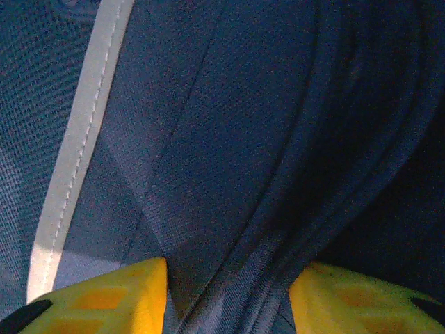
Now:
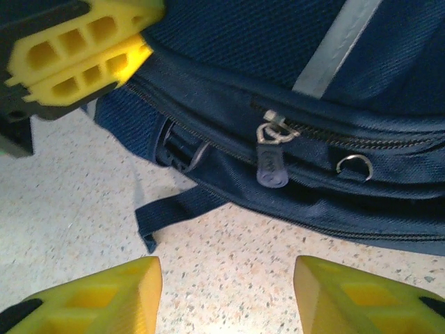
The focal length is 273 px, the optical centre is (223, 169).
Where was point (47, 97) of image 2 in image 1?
out of view
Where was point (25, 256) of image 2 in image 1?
out of view
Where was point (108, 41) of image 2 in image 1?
out of view
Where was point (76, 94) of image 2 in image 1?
out of view
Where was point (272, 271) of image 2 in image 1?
out of view
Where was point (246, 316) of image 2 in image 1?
out of view
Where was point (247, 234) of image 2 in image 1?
out of view
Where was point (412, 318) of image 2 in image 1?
on the gripper
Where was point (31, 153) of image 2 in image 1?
out of view
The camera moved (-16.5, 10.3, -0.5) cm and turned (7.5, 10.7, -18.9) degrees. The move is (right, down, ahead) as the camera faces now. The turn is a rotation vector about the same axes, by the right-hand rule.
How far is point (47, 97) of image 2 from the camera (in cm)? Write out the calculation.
Same point in image 1: out of view, so can't triangulate
Depth by eye: about 10.8 cm
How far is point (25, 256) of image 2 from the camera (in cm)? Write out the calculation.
Same point in image 1: out of view, so can't triangulate
Depth by eye: about 32.7 cm
